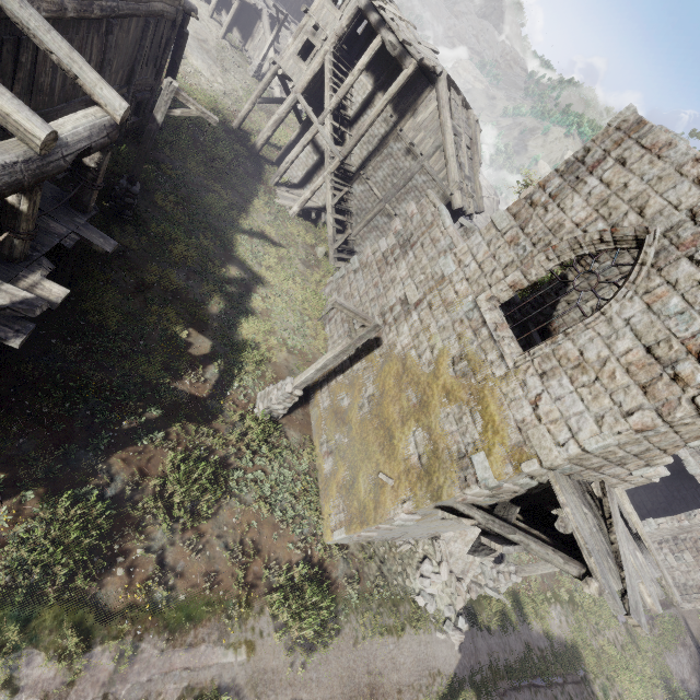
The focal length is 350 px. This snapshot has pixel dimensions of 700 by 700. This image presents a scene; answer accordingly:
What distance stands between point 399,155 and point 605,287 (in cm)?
1295

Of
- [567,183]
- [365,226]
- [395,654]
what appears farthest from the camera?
[365,226]

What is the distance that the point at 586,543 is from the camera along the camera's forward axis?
621 cm

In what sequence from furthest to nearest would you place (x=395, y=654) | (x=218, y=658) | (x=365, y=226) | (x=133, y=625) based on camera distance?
(x=365, y=226) > (x=395, y=654) > (x=218, y=658) > (x=133, y=625)

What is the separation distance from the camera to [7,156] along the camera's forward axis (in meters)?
4.90

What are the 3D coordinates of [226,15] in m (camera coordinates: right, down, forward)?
(-10.35, -28.12, 29.45)

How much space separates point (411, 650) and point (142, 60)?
20.3 metres

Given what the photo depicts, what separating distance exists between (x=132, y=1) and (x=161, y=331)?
9.34 meters

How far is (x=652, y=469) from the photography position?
26.0ft

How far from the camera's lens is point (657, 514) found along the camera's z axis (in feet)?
73.8

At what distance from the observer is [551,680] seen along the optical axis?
12180 millimetres

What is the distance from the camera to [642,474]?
8.08m

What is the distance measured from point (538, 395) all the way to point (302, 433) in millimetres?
7445

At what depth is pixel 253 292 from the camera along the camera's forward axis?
14.8m

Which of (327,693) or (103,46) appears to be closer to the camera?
(327,693)

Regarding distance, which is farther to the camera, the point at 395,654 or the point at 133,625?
the point at 395,654

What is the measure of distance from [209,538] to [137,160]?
1130 cm

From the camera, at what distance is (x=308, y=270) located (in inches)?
728

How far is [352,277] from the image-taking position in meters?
15.7

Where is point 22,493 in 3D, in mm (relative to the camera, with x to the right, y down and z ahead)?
(-6409, 2814, 6848)

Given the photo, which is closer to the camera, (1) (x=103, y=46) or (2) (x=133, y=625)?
(2) (x=133, y=625)

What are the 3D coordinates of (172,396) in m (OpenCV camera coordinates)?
(-4.99, 1.31, 9.84)

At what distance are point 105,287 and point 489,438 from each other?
11.1 meters
